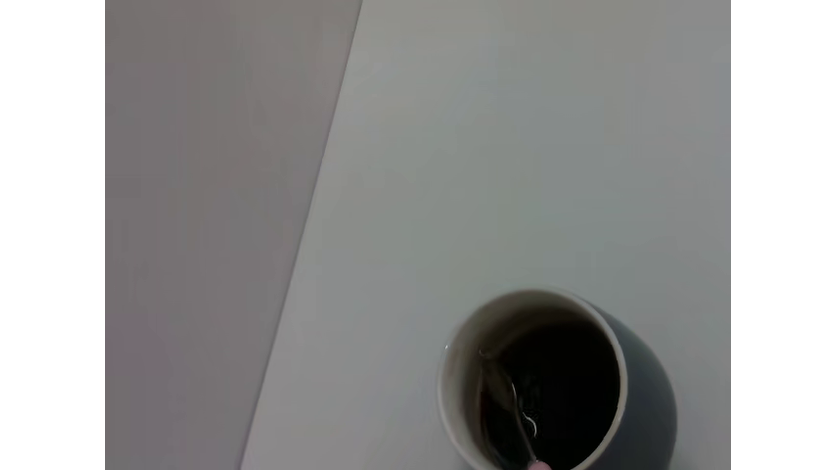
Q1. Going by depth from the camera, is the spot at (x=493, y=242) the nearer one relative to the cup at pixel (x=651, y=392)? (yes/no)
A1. No.

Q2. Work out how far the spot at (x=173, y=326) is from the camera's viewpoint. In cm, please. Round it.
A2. Around 37 cm.

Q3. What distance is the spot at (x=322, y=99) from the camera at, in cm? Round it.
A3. Around 51 cm.

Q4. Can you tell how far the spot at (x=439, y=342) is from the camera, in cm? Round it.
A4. Around 38 cm.

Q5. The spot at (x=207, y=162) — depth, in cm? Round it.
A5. Around 40 cm.

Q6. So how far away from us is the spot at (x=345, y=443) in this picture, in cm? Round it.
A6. Around 39 cm.

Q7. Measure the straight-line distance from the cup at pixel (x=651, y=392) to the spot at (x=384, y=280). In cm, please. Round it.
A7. Around 19 cm.

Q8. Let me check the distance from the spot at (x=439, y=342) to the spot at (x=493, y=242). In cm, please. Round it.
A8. Around 7 cm.

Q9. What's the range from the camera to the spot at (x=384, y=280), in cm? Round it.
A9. Around 43 cm.

